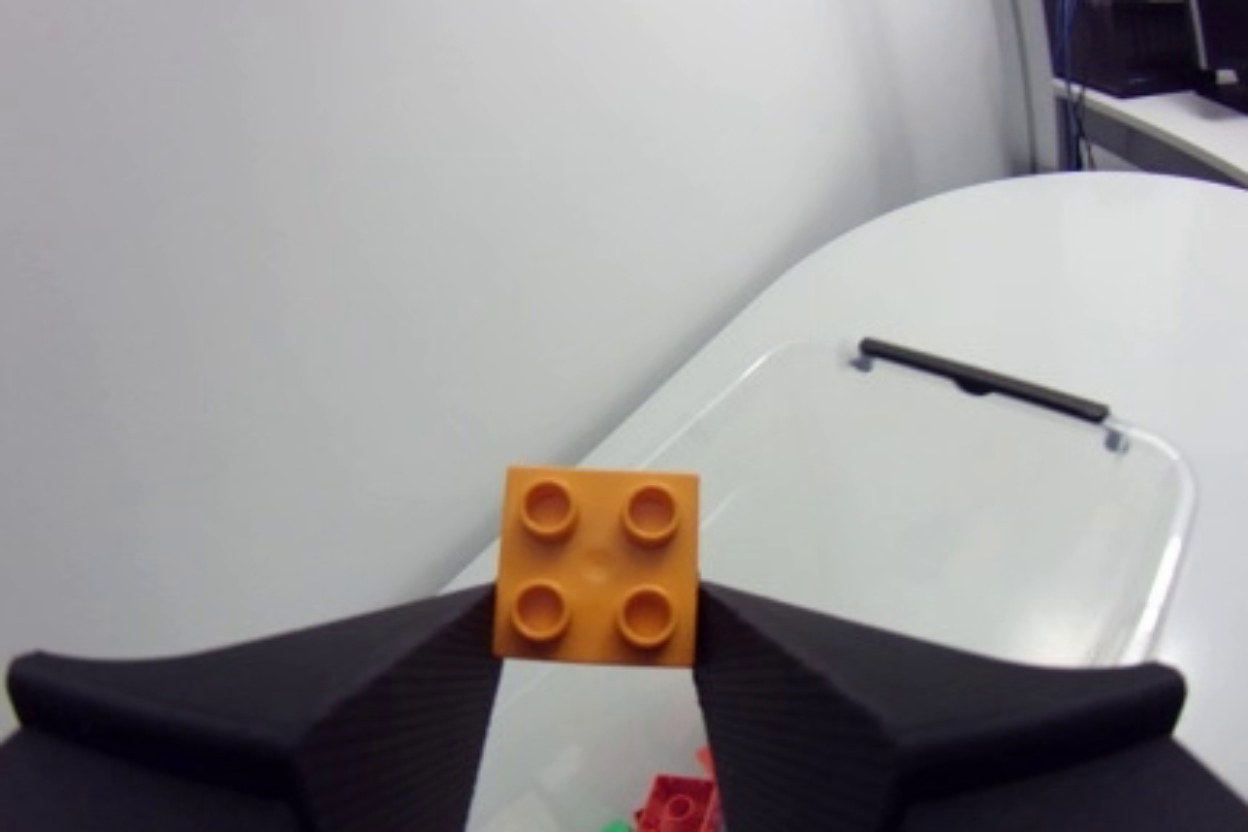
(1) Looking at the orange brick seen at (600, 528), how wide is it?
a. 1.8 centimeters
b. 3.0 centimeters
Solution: b. 3.0 centimeters
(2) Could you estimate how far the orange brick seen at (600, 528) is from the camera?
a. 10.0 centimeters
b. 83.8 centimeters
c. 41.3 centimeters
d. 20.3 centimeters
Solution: a. 10.0 centimeters
